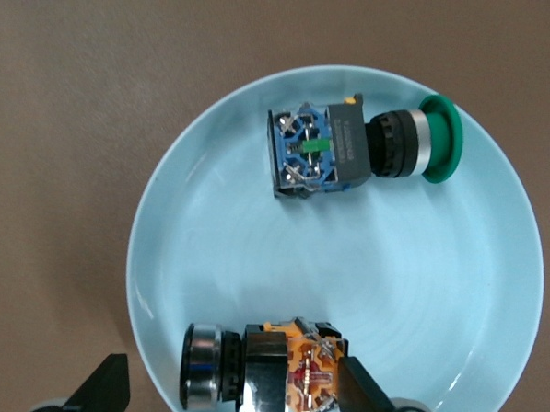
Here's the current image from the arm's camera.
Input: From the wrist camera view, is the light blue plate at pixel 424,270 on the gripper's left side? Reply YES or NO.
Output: NO.
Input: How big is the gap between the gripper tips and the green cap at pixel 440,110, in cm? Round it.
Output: Roughly 14 cm.
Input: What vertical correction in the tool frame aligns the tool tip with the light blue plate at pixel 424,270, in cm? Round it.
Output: It's 4 cm up in the gripper's frame.
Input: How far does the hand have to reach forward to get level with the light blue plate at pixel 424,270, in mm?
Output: 13 mm or so.
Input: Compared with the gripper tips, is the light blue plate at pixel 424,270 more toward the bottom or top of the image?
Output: The light blue plate at pixel 424,270 is nearer the top of the image than the gripper tips.
